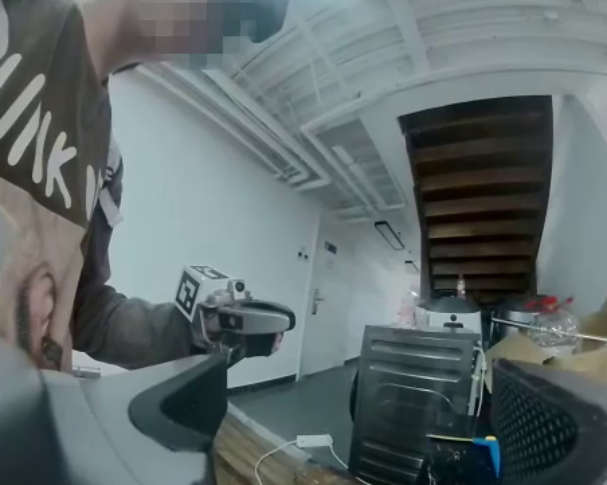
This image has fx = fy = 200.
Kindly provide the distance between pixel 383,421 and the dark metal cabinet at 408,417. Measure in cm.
12.3 centimeters

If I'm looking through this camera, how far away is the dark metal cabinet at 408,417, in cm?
59.8 centimeters

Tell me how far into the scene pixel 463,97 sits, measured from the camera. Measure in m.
0.970 meters

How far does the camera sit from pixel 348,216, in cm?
307.4 centimeters

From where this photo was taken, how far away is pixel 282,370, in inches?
77.3 inches

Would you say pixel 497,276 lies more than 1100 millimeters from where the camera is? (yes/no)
yes

